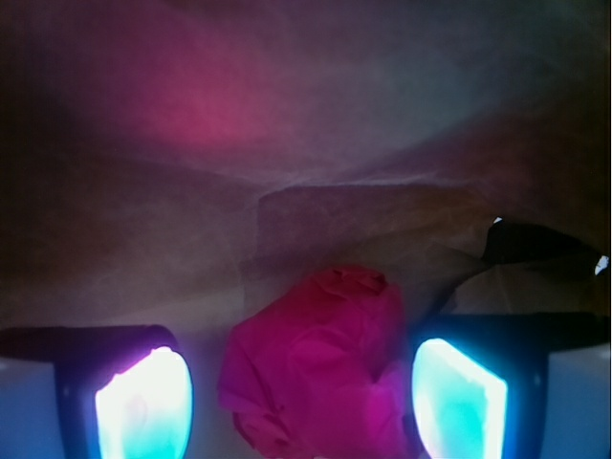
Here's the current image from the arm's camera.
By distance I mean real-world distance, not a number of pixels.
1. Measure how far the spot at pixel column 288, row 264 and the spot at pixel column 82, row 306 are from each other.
6.9 cm
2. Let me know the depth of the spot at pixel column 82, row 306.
9.9 cm
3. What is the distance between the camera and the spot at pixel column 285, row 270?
10.9 cm
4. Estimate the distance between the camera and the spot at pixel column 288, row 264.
10.8 cm
